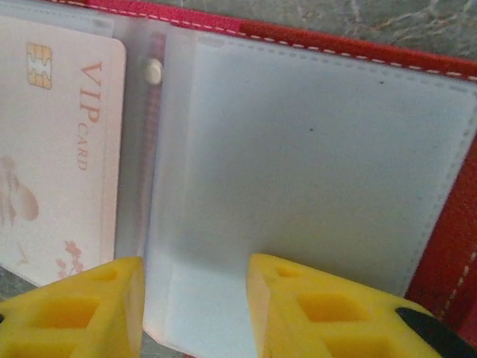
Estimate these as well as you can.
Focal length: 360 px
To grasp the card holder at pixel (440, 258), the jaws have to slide right.
